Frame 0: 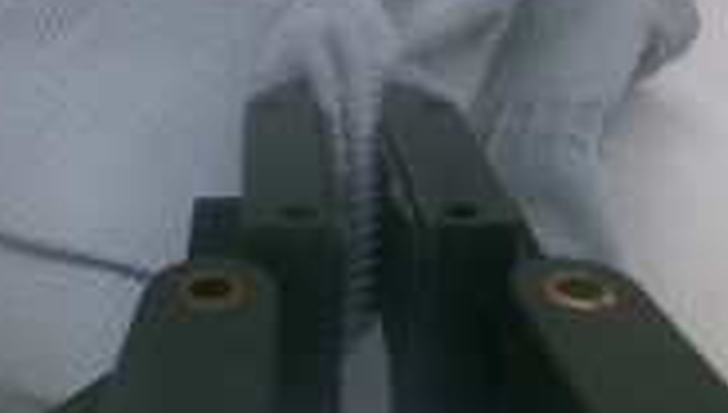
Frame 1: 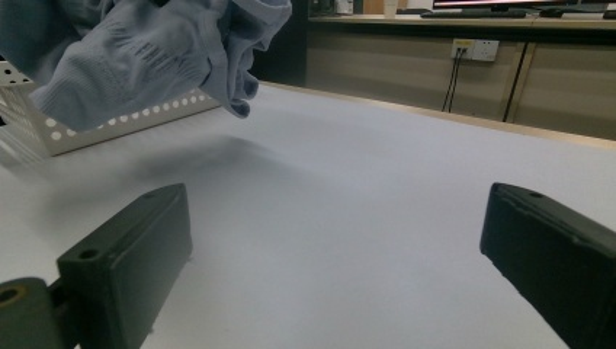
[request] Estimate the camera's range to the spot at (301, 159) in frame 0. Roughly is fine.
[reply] approx. 89 mm
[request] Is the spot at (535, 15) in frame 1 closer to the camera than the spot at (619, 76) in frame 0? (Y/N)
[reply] N
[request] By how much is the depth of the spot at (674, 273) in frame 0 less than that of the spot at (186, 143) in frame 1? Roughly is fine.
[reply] 200 mm
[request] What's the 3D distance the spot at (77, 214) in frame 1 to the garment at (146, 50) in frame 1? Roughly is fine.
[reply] approx. 148 mm
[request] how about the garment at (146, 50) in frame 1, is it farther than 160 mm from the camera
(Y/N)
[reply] Y
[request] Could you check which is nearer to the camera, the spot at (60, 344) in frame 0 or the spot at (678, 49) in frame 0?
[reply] the spot at (60, 344) in frame 0
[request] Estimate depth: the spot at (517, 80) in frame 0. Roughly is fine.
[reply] approx. 172 mm
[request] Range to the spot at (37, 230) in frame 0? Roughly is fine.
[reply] approx. 103 mm
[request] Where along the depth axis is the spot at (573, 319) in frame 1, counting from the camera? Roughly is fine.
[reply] approx. 67 mm
